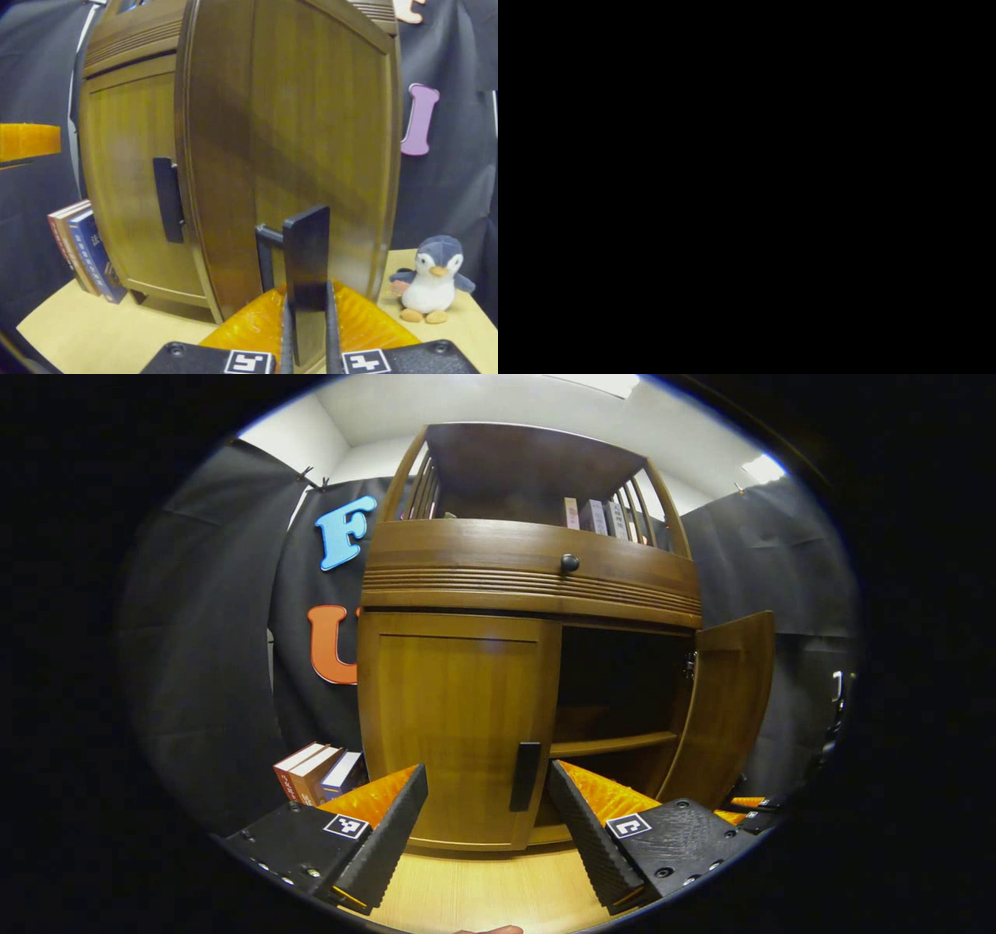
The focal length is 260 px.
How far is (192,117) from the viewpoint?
0.12 metres

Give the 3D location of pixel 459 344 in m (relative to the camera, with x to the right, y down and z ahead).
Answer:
(0.392, 0.376, 0.267)

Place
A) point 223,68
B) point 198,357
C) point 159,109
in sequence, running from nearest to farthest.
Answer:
point 198,357
point 223,68
point 159,109

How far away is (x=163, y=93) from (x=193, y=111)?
0.849 ft

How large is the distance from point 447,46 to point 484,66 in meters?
0.18

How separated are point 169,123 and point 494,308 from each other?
1.17 meters

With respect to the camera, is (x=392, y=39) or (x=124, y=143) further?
(x=124, y=143)

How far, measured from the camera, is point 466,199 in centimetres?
69.4

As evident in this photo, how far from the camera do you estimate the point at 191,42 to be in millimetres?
110

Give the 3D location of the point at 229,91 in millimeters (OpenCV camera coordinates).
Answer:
(-13, -59, 129)

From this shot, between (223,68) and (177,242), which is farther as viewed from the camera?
(177,242)

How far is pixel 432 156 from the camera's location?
727 mm

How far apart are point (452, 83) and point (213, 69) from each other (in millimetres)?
979

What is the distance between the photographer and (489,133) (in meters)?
0.59

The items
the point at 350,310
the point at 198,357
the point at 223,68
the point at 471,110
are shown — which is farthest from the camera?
the point at 471,110

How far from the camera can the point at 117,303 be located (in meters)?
0.57

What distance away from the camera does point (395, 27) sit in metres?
0.22

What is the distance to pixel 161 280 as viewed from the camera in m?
0.47

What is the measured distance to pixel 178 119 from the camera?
125 millimetres

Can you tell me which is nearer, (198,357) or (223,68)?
(198,357)

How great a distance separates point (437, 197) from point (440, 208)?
58 millimetres

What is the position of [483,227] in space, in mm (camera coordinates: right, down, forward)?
(927, 195, 657)

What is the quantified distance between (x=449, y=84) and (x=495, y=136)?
30.2cm
